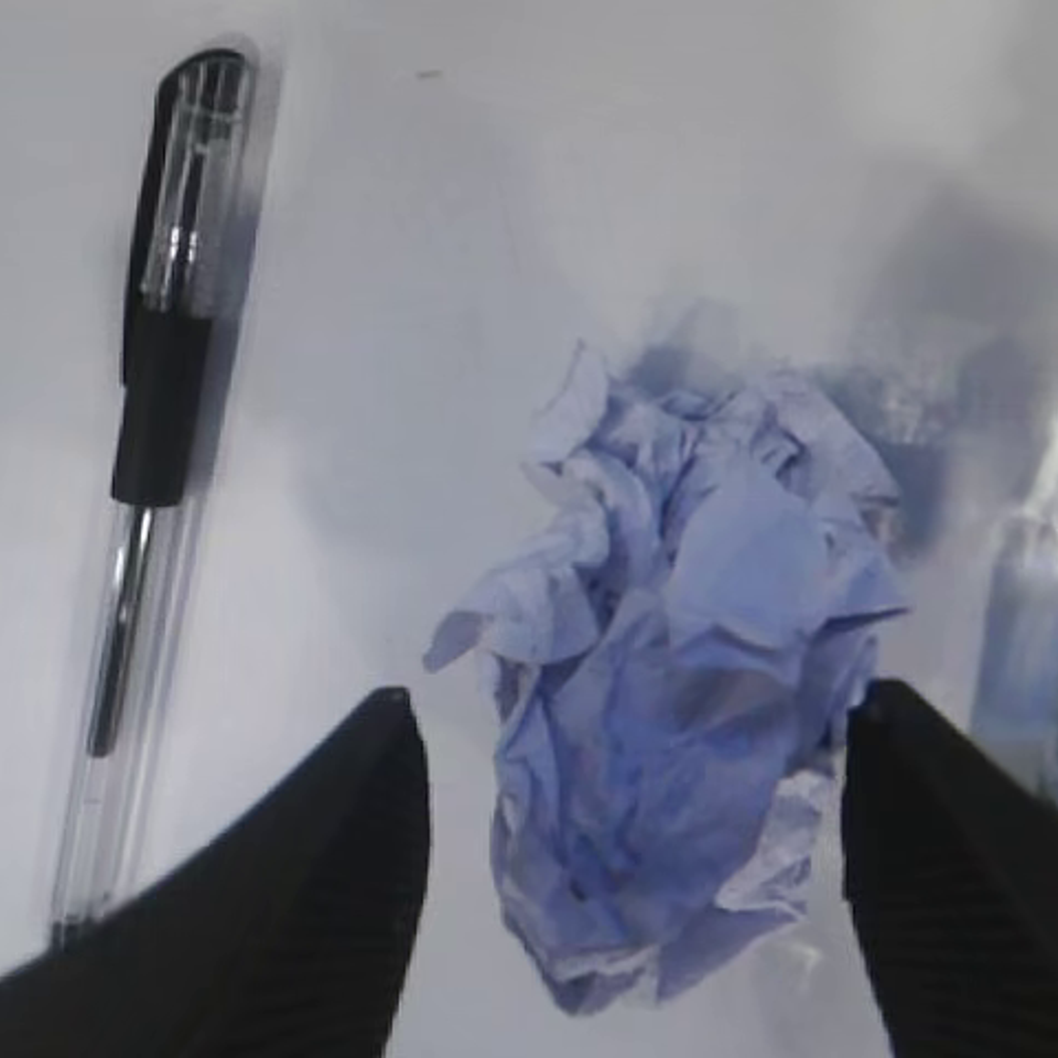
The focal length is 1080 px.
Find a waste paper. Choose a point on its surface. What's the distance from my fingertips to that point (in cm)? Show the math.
Where the fingertips would meet: at (626, 714), depth ~ 12.1 cm
Waste paper: at (688, 662), depth ~ 12.4 cm
Ahead = object depth - fingertip depth = 12.4 - 12.1 = 0.3 cm
Right of the fingertips ~ 0.7 cm
Down from the fingertips ~ -0.5 cm
Total distance = sqrt(ahead**2 + right**2 + down**2) = sqrt(0.3**2 + 0.7**2 + (-0.5)**2) = 0.9 cm
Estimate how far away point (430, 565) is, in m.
0.18
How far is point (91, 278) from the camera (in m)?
0.17
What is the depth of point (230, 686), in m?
0.18
